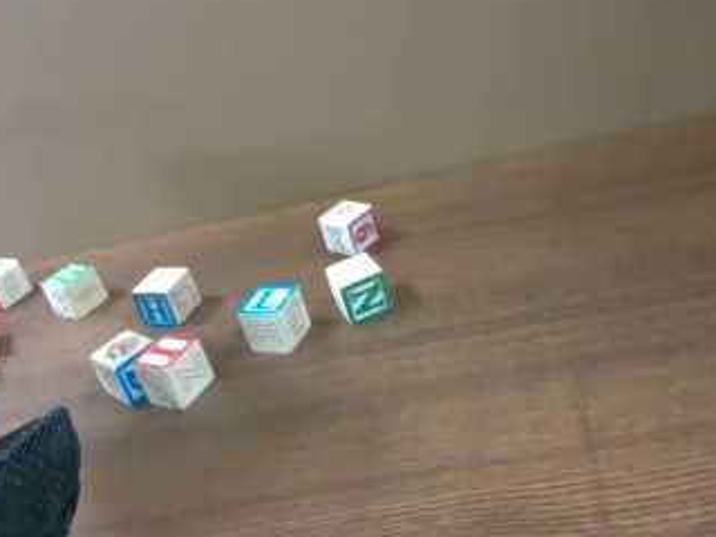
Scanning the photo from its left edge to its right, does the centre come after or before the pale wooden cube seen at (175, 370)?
after
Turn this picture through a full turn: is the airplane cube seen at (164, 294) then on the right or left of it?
left
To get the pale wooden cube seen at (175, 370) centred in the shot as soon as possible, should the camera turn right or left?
left
